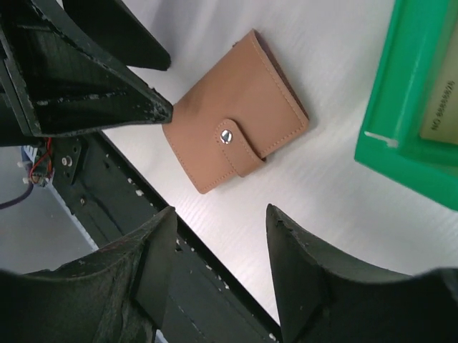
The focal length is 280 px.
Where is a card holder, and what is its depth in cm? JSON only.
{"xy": [242, 112], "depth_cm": 19.3}
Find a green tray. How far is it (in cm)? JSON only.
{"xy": [391, 148], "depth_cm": 12.4}
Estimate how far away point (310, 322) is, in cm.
7.7
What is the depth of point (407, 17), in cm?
12.0
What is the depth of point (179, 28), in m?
0.233
